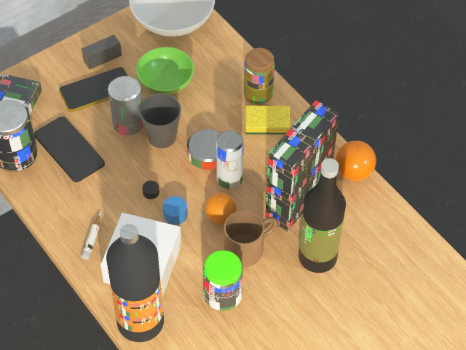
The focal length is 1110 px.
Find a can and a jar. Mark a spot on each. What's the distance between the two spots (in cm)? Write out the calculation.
Can: at (229, 159), depth ≈ 216.1 cm
Jar: at (258, 76), depth ≈ 229.5 cm
Gap across the image ≈ 18.4 cm
Depth gap = 229.5 - 216.1 = 13.4 cm
Straight-line distance = sqrt(gap across the image^2 + depth gap^2) = sqrt(18.4^2 + 13.4^2) = 22.8 cm
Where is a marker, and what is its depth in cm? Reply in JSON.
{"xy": [91, 238], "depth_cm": 216.0}
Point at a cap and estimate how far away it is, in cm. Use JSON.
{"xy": [151, 189], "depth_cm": 222.3}
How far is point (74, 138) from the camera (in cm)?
231.1
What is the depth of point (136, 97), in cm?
223.7
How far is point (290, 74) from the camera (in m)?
3.287
